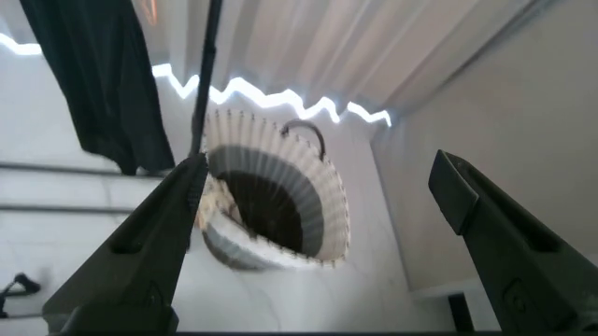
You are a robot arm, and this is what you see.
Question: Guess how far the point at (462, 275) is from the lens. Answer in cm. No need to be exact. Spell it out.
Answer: one hundred twelve centimetres

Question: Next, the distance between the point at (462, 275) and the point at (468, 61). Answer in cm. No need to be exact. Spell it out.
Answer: eighty-five centimetres

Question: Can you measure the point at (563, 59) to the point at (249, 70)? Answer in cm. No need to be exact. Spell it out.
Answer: one hundred ten centimetres

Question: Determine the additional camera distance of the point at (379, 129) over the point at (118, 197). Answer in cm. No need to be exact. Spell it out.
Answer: fifty-five centimetres

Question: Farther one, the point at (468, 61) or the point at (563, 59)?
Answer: the point at (468, 61)

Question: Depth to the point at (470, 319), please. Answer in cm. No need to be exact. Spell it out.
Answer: one hundred twenty-six centimetres

